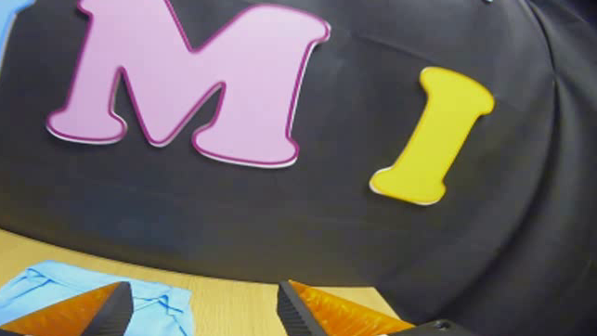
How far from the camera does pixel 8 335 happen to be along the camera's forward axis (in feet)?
0.138

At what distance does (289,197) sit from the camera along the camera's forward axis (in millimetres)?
484

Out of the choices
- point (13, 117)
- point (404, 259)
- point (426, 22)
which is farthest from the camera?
point (404, 259)

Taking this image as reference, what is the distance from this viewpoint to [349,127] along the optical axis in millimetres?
460

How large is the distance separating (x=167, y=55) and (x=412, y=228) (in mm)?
580

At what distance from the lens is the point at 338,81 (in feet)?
1.396

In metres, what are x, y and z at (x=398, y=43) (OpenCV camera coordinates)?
(0.177, -0.220, 0.425)

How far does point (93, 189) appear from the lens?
39.3 centimetres

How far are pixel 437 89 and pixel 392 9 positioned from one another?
0.168m

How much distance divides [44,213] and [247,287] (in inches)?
18.12

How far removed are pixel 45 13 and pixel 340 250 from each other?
0.707 meters

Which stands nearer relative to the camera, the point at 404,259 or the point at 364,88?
the point at 364,88

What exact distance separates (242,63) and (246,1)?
0.343 feet

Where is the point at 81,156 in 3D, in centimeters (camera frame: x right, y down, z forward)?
(-33.0, -2.2, 36.6)

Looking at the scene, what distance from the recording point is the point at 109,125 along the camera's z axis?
362 mm

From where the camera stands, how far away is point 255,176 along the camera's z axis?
455 millimetres

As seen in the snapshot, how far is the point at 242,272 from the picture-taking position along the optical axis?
551 millimetres

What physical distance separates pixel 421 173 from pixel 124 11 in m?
0.571

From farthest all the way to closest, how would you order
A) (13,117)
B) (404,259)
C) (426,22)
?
(404,259) → (426,22) → (13,117)

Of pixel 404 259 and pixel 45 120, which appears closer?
pixel 45 120

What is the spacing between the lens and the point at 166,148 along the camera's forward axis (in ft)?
1.312

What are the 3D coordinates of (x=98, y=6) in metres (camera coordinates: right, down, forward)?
(-0.255, -0.268, 0.287)

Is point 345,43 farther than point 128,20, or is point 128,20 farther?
point 345,43
